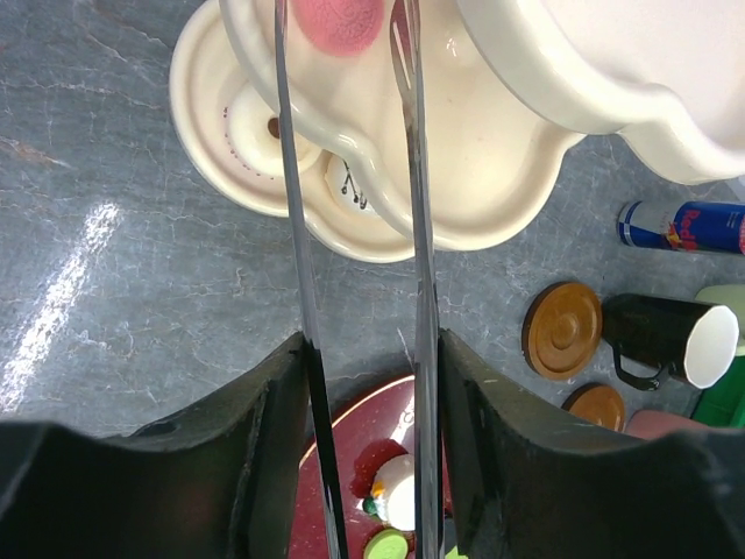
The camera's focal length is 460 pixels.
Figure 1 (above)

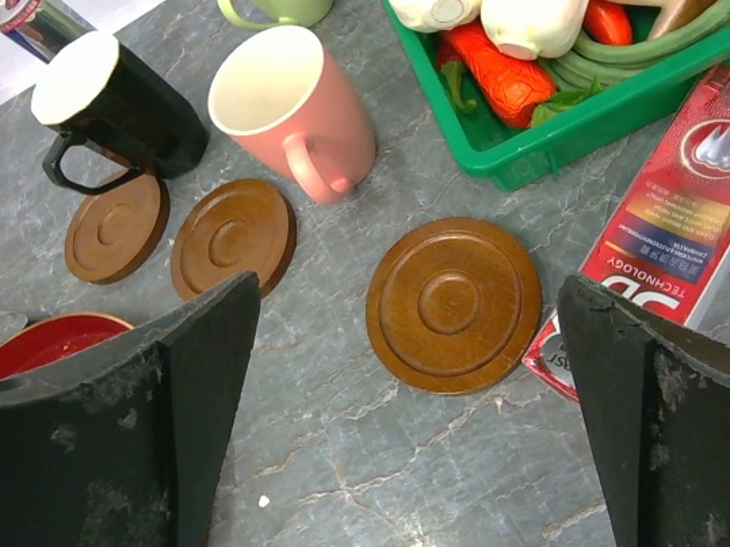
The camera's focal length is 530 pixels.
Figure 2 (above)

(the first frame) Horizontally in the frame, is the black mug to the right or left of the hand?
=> Right
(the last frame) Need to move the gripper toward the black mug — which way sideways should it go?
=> Left
